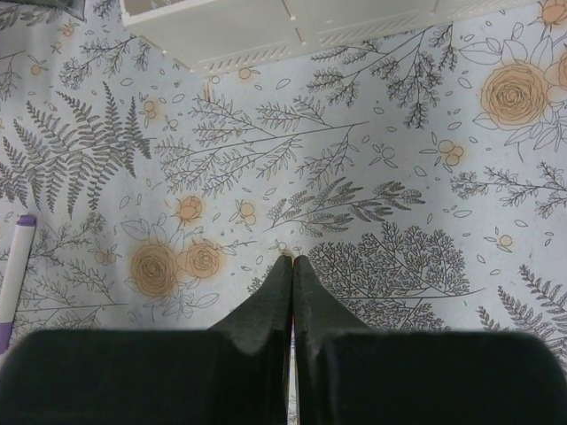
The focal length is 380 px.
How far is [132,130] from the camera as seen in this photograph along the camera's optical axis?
0.297m

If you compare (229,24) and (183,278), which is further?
(183,278)

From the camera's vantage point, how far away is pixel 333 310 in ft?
0.294

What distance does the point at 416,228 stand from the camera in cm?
25.4

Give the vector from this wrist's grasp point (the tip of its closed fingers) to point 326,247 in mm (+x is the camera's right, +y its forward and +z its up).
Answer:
(26, 119, -5)

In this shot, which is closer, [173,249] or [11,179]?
[173,249]

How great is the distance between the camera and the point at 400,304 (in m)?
0.259

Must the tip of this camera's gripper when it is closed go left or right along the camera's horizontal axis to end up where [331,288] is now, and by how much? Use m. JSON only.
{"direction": "right", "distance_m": 0.030}

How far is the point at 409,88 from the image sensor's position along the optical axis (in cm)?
25.1

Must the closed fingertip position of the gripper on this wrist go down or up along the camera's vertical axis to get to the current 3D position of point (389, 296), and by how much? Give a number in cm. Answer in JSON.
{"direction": "down", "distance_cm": 3.7}

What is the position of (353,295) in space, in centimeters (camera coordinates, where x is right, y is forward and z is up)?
(4.9, 26.5, -5.8)

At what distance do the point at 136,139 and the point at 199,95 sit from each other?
2.39 inches

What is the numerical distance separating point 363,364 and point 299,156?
244 mm

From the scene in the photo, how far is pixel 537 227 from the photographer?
9.34 inches

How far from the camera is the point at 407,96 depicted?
0.251 metres

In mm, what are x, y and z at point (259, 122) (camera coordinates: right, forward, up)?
(-17, 275, 64)

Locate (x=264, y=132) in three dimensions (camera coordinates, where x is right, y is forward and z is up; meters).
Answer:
(-0.013, 0.274, 0.057)

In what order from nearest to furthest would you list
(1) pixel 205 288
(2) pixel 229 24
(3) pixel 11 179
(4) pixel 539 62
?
(2) pixel 229 24
(4) pixel 539 62
(1) pixel 205 288
(3) pixel 11 179

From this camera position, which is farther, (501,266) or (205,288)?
(205,288)

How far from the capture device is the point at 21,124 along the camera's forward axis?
32.0cm

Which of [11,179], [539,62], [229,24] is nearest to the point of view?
[229,24]

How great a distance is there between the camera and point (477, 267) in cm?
24.6

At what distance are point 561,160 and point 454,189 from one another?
6.6 cm

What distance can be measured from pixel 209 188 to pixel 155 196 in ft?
0.146

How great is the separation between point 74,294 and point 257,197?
17.5 cm

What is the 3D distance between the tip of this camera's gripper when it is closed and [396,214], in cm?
13.1

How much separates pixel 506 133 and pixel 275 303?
0.712 ft
